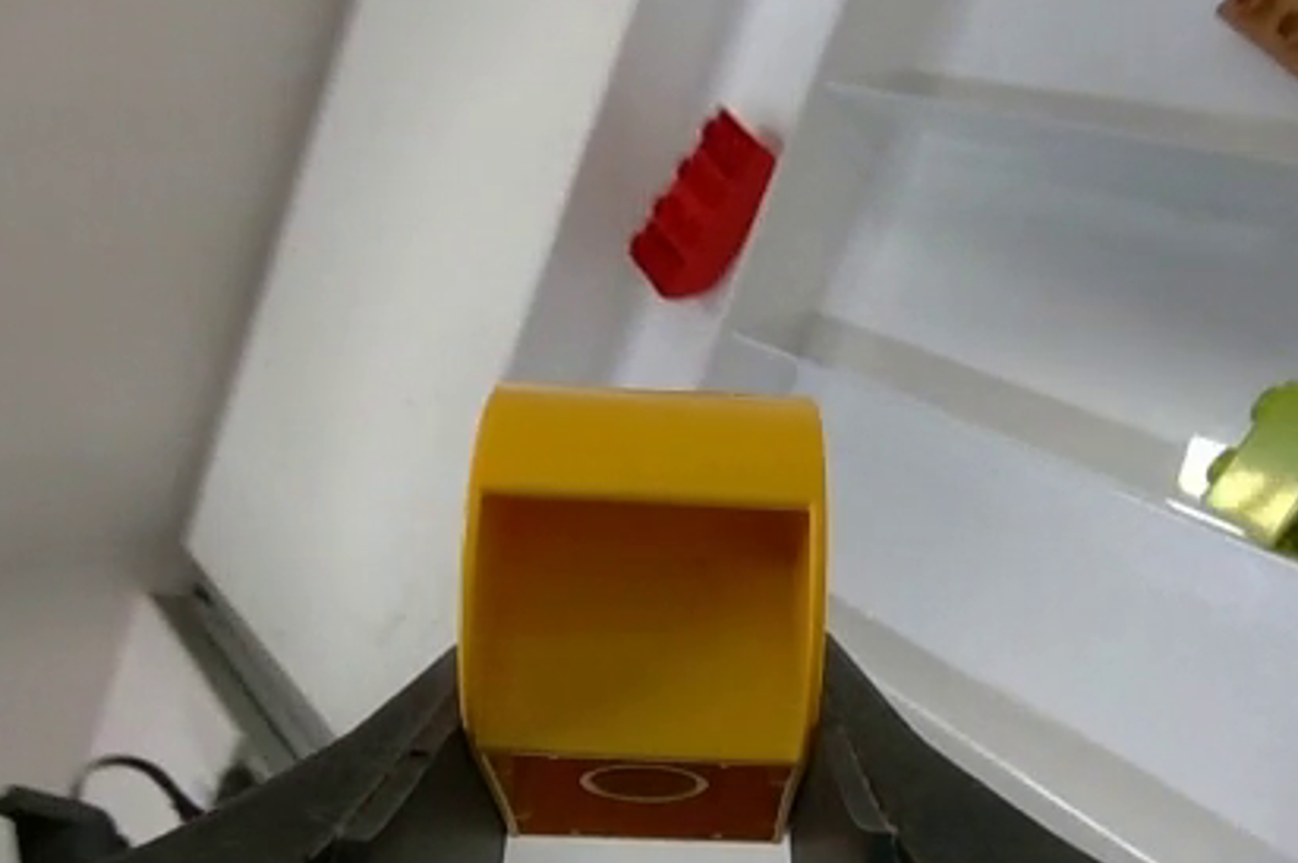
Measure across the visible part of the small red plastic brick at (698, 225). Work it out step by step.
Real size ≈ 6.3 cm
Endpoints: (656, 292), (754, 138)
Apparent size = √((754 − 656)² + (292 − 138)²) = 183 px
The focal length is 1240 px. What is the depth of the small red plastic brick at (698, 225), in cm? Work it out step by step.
Distance from the camera = focal length × real size / apparent size = 1240 × 6.3 / 183 = 42.7 cm
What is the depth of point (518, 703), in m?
0.12
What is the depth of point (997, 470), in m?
0.34
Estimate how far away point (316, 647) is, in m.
0.63
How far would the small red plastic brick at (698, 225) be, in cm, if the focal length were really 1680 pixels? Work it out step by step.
Distance from the camera = focal length × real size / apparent size = 1680 × 6.3 / 183 = 57.8 cm
